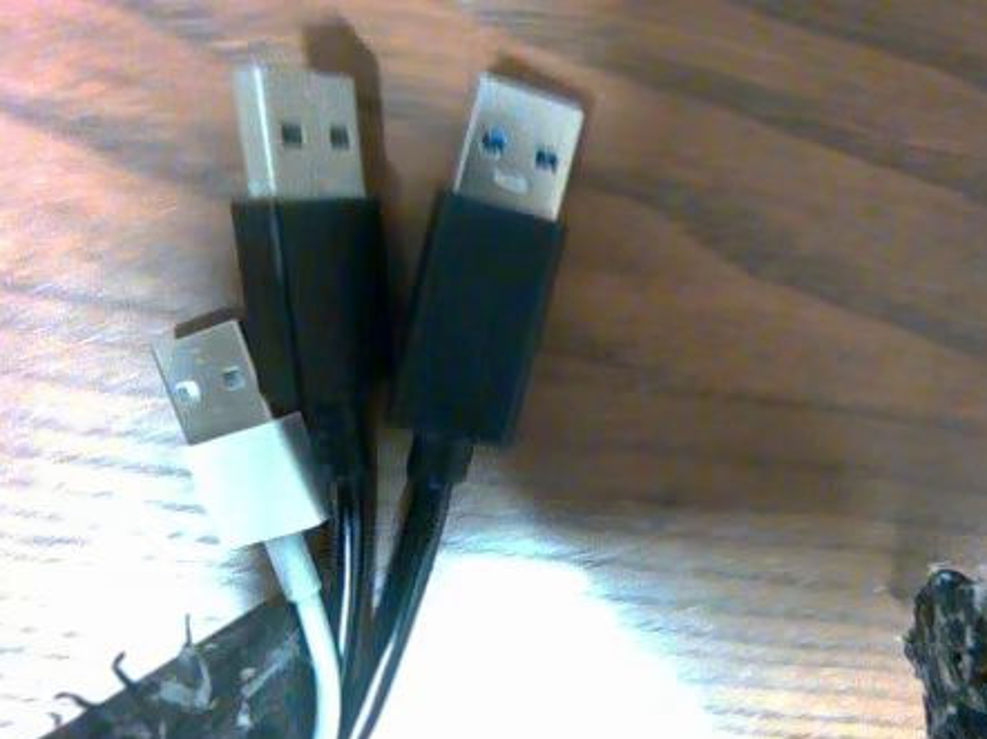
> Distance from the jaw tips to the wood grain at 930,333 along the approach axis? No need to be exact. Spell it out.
Two centimetres
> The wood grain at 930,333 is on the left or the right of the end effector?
Right
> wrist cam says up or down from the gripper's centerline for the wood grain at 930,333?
Up
